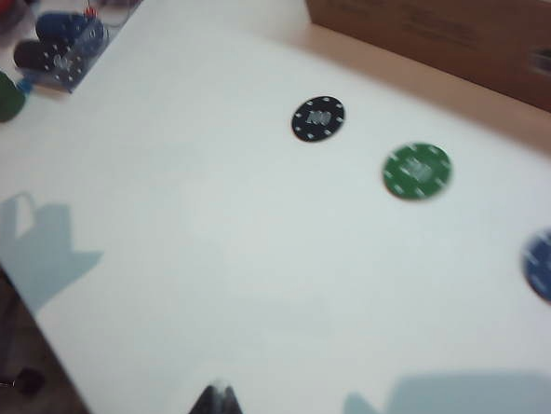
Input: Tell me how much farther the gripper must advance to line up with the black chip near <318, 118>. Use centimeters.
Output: about 24.1 cm
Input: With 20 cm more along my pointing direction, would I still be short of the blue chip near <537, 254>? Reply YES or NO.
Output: NO
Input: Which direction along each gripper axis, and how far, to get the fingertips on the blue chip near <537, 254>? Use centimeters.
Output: right: 14.7 cm, then down: 4.4 cm, then forward: 11.5 cm
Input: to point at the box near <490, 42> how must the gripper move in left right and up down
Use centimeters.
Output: right: 13.4 cm, then up: 4.3 cm
